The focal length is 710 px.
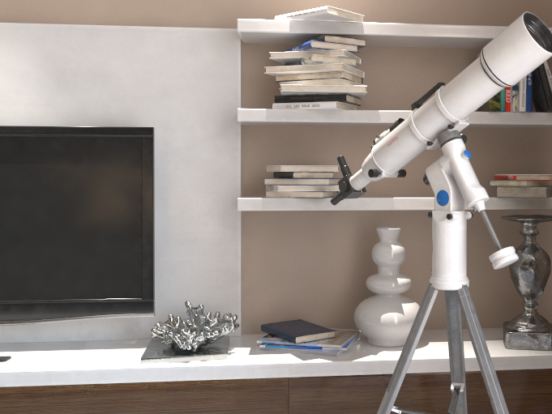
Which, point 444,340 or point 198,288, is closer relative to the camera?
point 444,340

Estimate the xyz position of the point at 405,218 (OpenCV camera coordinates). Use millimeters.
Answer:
(524, 48, 2864)

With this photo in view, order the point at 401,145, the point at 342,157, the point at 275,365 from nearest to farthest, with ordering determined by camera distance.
the point at 401,145
the point at 342,157
the point at 275,365

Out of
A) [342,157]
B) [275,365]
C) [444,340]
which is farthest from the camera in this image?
[444,340]

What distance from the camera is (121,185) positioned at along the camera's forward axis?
272cm

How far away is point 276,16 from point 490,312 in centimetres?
146

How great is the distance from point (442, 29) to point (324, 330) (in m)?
1.21

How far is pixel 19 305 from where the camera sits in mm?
2756

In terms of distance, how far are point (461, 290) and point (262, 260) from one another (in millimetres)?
1261

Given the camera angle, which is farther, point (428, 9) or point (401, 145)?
point (428, 9)

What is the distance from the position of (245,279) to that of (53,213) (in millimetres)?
736

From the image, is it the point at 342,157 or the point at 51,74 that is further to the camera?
the point at 51,74

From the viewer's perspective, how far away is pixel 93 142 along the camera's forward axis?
272 cm

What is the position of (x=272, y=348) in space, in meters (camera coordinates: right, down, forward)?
(-0.01, 0.51, 2.63)

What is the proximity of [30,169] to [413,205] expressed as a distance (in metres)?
1.39

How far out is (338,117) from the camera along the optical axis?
2630mm

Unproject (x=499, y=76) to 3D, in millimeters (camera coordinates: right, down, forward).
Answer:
(520, -305, 1602)

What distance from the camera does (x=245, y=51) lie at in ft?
9.40

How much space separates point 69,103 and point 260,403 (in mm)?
1336

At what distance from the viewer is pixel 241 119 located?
2648mm

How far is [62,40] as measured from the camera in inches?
112

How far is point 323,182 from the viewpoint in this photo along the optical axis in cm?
259

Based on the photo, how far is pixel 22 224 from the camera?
108 inches
